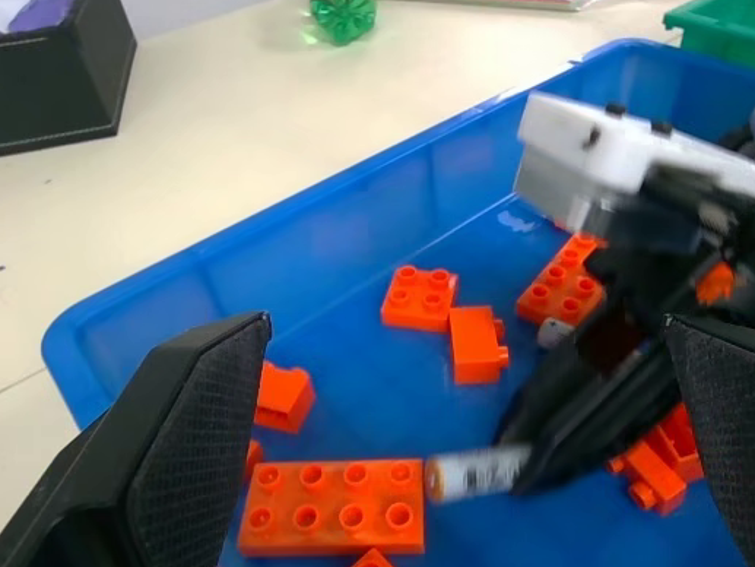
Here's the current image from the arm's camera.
Operator: Keeping the battery at (484,471) visible while masking the orange toy brick at (358,504), from which side of the image should a card slide in: left or right?
A: left B: right
Robot: A: left
Operator: If the wrist camera rolled 180 degrees about its lens axis, on which side of the battery at (484,471) would the orange toy brick at (358,504) appear, right or left?
A: right B: left
Robot: A: right
Operator: Which of the battery at (484,471) or the orange toy brick at (358,504) would leave more free room in a box after being packed?
A: the orange toy brick B: the battery
Robot: B: the battery
Operator: If you kept only the pixel columns with index above width / 2, would the blue bin at (565,561) still be visible?
A: no B: yes
Robot: B: yes
